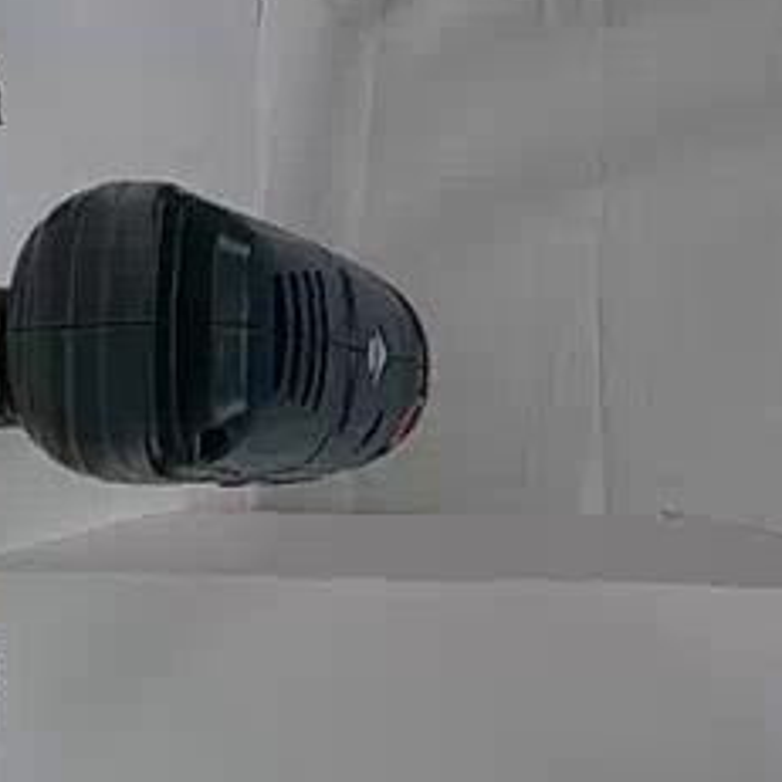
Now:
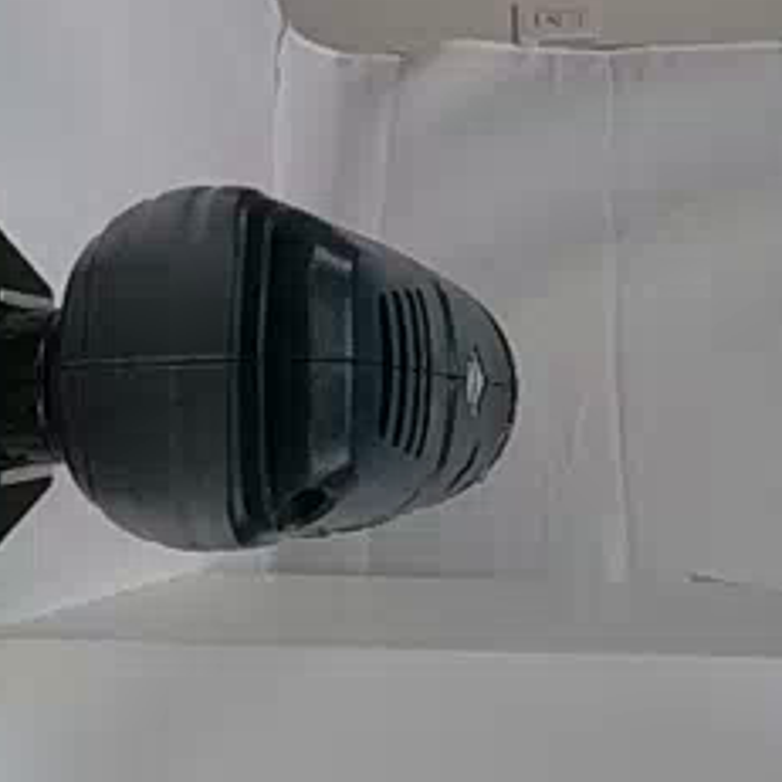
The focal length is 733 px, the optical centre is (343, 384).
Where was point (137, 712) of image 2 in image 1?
[112, 636]
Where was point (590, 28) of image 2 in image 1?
out of view
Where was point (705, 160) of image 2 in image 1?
[694, 99]
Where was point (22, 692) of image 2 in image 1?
[3, 618]
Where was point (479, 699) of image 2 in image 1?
[432, 623]
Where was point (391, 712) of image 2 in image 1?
[350, 635]
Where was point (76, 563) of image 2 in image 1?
[57, 500]
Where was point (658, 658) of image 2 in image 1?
[601, 585]
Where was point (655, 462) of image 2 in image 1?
[633, 402]
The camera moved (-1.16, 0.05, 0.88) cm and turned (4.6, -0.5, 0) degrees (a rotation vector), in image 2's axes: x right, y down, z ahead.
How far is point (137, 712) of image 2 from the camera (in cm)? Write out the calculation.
Match in image 1: (112, 636)
Lens distortion: small
Without the rotation = (112, 636) rotated by (-4.6, 0.5, 0) degrees = (112, 703)
Disparity in x = 112 - 137 = -25 px
Pixels from centre = 112 - 343 = -231 px
Depth = (focal length * move right - pixels from centre * move ahead) / disparity = (733 * (-1.16) - (-231) * 0.88) / (-25) = (-850.28 - (-203.28)) / (-25) = -647 / (-25) = 25.9 cm
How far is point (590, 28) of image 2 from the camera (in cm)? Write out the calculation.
Match in image 1: out of view, so can't triangulate
Depth by eye ≈ 102.6 cm
